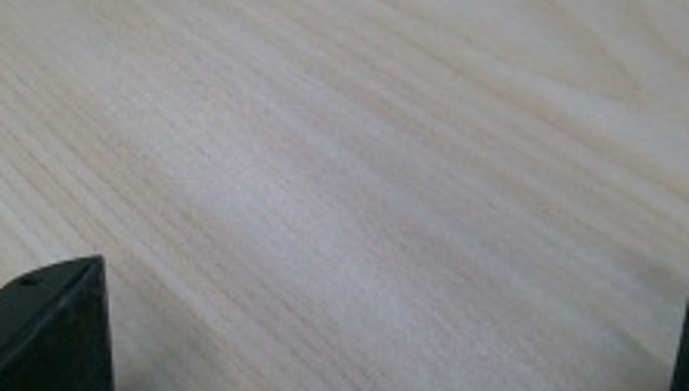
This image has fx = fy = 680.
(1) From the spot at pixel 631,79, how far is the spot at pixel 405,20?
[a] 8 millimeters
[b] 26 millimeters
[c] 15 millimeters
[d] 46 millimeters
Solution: [d]
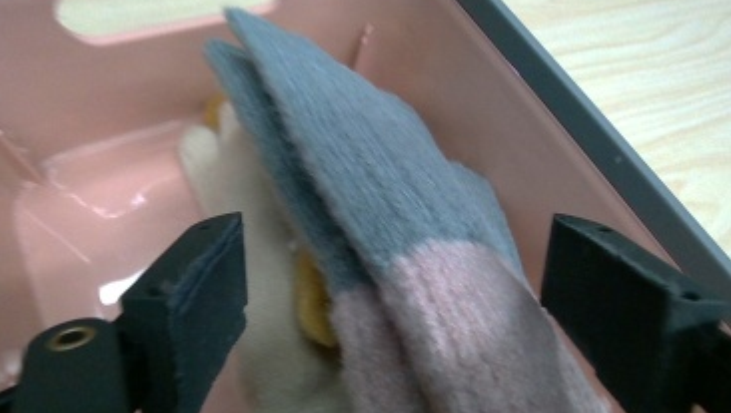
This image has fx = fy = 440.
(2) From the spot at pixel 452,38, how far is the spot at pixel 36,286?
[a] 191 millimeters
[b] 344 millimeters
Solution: [a]
